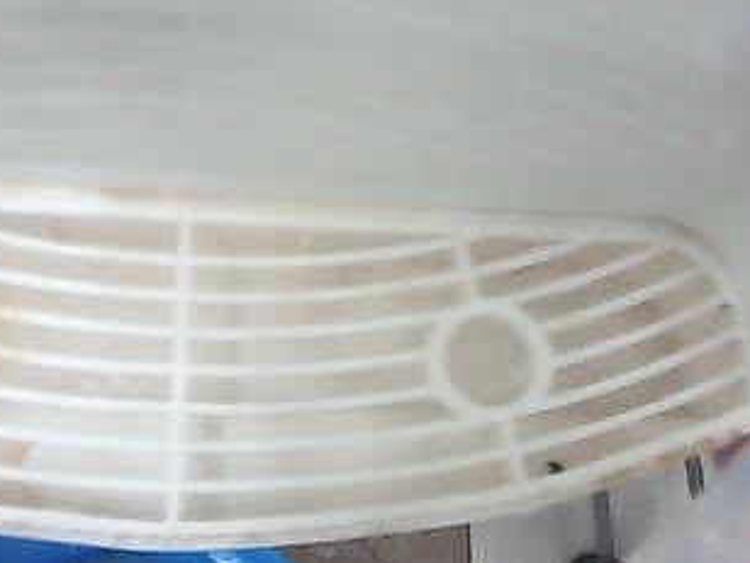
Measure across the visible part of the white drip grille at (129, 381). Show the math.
True size ~ 6.4 cm
Edge pixels: (120, 545), (140, 197)
Size in the image = sqrt((140 - 120)**2 + (545 - 197)**2) = 349 px
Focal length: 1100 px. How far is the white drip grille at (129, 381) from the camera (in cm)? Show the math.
Depth = focal length * true size / size in the image = 1100 * 6.4 / 349 = 20.2 cm
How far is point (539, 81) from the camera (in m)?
0.159
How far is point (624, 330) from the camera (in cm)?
22.1
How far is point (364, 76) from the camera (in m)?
0.159
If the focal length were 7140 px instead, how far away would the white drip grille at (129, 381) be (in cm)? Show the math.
Depth = focal length * true size / size in the image = 7140 * 6.4 / 349 = 130.9 cm
